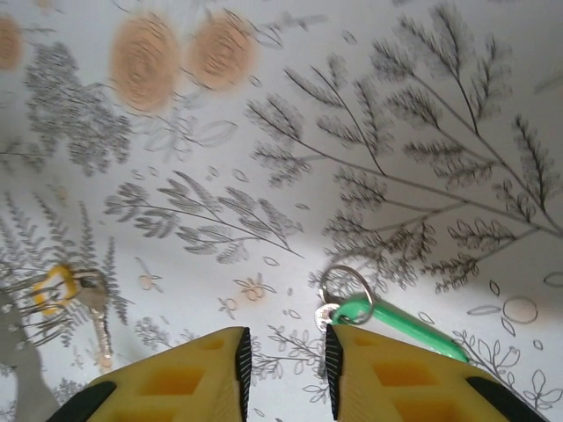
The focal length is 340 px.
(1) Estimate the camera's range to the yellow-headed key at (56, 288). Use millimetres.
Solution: The camera depth at the yellow-headed key at (56, 288) is 209 millimetres.
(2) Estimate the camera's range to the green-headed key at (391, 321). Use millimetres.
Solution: The camera depth at the green-headed key at (391, 321) is 122 millimetres.
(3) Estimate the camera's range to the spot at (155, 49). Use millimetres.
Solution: The camera depth at the spot at (155, 49) is 148 millimetres.
